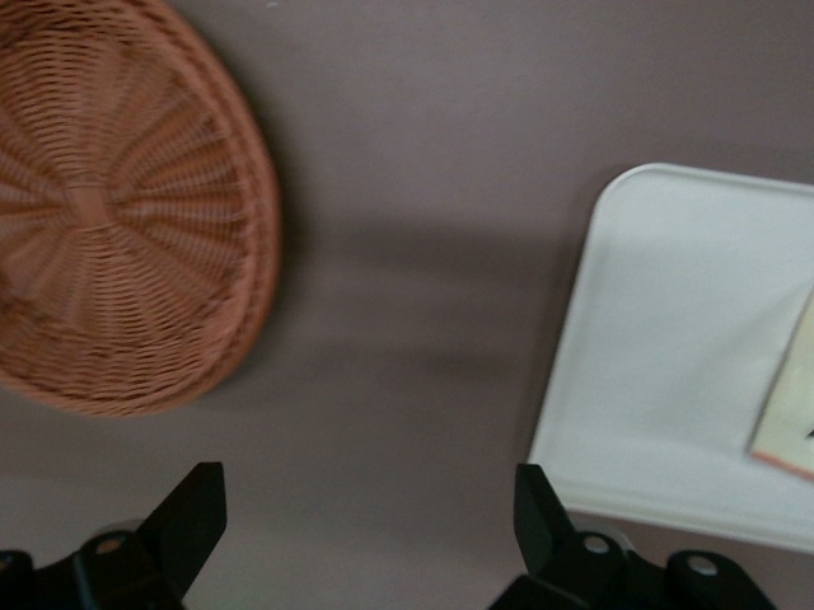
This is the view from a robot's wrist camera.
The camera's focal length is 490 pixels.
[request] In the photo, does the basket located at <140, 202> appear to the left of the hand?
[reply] yes
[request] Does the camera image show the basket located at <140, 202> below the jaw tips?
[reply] no
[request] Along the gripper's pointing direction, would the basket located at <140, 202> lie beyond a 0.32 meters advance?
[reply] no
